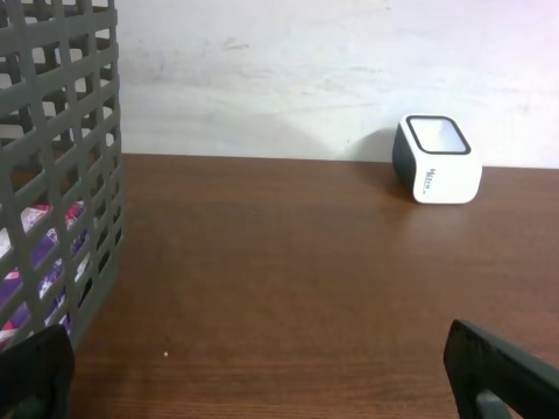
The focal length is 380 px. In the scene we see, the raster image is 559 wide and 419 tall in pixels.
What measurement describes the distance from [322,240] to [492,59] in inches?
15.26

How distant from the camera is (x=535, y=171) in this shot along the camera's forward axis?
2.097ft

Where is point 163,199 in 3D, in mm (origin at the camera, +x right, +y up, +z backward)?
(-152, 13, -488)

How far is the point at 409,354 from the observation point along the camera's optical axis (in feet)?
0.985

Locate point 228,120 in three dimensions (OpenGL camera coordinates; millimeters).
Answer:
(-81, 140, -595)

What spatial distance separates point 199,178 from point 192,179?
0.035 feet

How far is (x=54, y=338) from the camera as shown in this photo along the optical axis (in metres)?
0.086

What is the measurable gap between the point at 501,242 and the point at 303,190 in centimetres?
25.0

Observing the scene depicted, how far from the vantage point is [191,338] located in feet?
0.979

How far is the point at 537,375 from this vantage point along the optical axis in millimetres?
69

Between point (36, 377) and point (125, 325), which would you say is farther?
point (125, 325)

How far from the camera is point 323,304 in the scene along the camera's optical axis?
34.2cm

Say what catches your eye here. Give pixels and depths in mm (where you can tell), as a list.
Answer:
- basket wall [5, 175]
- scanner [436, 160]: 496 mm

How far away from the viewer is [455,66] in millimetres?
566

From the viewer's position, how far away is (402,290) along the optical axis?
0.365 meters

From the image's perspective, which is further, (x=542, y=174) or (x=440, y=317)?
(x=542, y=174)

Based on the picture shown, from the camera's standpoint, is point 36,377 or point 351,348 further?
point 351,348

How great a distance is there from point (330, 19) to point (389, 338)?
0.429 meters
